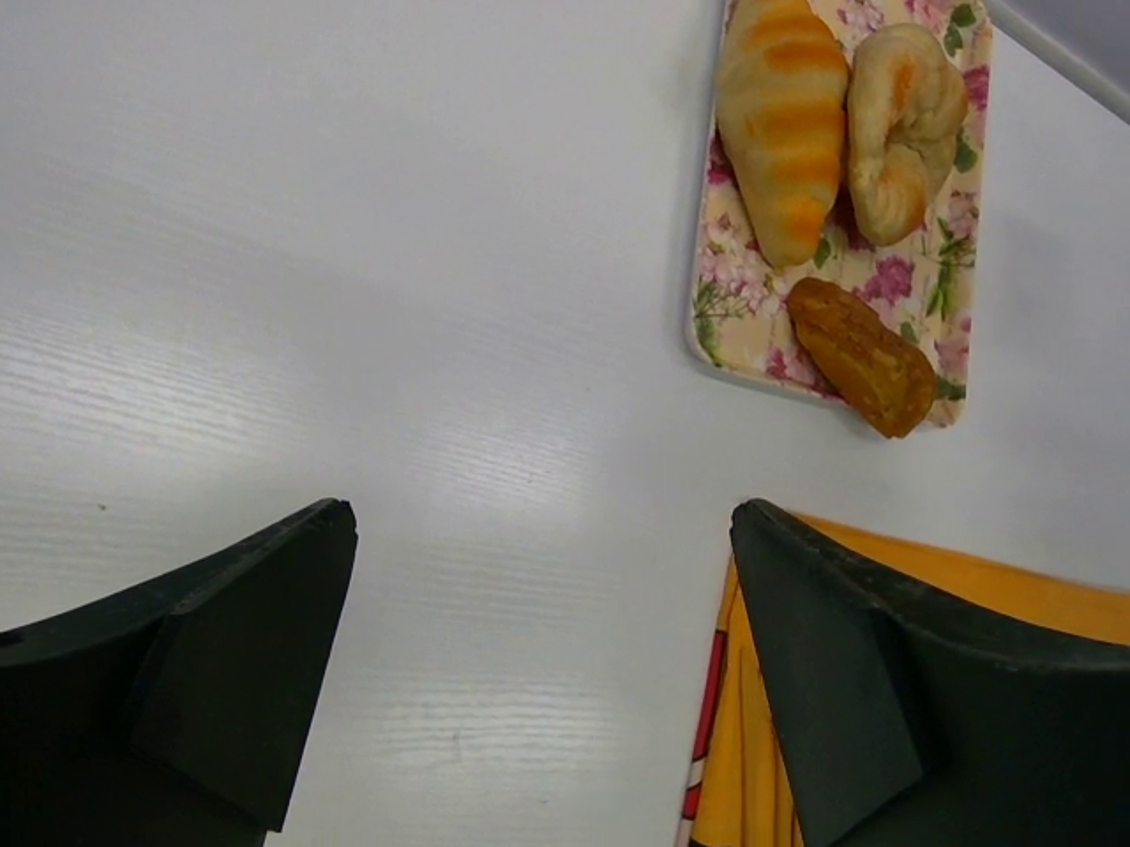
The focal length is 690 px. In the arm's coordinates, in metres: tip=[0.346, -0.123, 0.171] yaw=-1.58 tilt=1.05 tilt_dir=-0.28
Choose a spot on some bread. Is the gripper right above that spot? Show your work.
Bread: at (783, 66)
Where the gripper would land: (395, 504)
Offset right in the picture ≈ 0.166 m
Offset up in the picture ≈ 0.209 m
Picture right, in the arm's axes = (cos(yaw), sin(yaw)) = (cos(-1.58), sin(-1.58)) = (-0.009, -1.000)
Picture up, in the arm's axes = (-sin(yaw), cos(yaw)) = (1.000, -0.009)
Move = offset right · picture right + offset up · picture up = 0.166 · (-0.009, -1.000) + 0.209 · (1.000, -0.009) = (0.208, -0.168) m
Goal = tip + move = (0.346, -0.123) + (0.208, -0.168) = (0.554, -0.291) m
Distance to move = √(0.208² + (-0.168)²) = 0.267 m
Lined up (within 0.02 m)? 0.267 ≥ 0.02, so no
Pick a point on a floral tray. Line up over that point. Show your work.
Floral tray: at (915, 281)
Where the gripper would land: (395, 504)
Offset right in the picture ≈ 0.320 m
Offset up in the picture ≈ 0.138 m
Picture right, in the arm's axes = (cos(yaw), sin(yaw)) = (cos(-1.58), sin(-1.58)) = (-0.009, -1.000)
Picture up, in the arm's axes = (-sin(yaw), cos(yaw)) = (1.000, -0.009)
Move = offset right · picture right + offset up · picture up = 0.320 · (-0.009, -1.000) + 0.138 · (1.000, -0.009) = (0.135, -0.321) m
Goal = tip + move = (0.346, -0.123) + (0.135, -0.321) = (0.481, -0.444) m
Distance to move = √(0.135² + (-0.321)²) = 0.348 m
Lined up already (within 0.02 m)? 0.348 ≥ 0.02, so no
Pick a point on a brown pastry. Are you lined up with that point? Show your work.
Brown pastry: at (885, 378)
Where the gripper would land: (395, 504)
Offset right in the picture ≈ 0.249 m
Offset up in the picture ≈ 0.066 m
Picture right, in the arm's axes = (cos(yaw), sin(yaw)) = (cos(-1.58), sin(-1.58)) = (-0.009, -1.000)
Picture up, in the arm's axes = (-sin(yaw), cos(yaw)) = (1.000, -0.009)
Move = offset right · picture right + offset up · picture up = 0.249 · (-0.009, -1.000) + 0.066 · (1.000, -0.009) = (0.064, -0.250) m
Goal = tip + move = (0.346, -0.123) + (0.064, -0.250) = (0.410, -0.373) m
Distance to move = √(0.064² + (-0.250)²) = 0.258 m
Lined up (within 0.02 m)? 0.258 ≥ 0.02, so no
